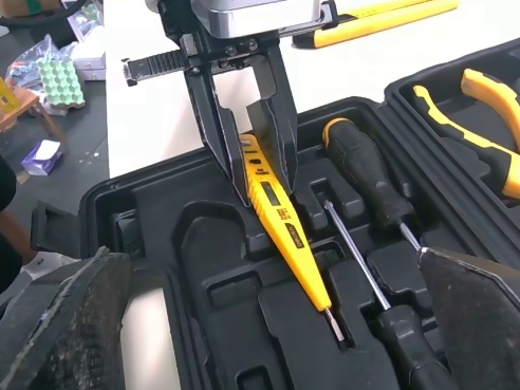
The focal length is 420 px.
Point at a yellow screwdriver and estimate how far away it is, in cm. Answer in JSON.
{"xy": [279, 218], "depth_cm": 21.3}
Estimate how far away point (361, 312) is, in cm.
18.6
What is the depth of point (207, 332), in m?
0.199
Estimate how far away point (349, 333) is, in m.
0.180
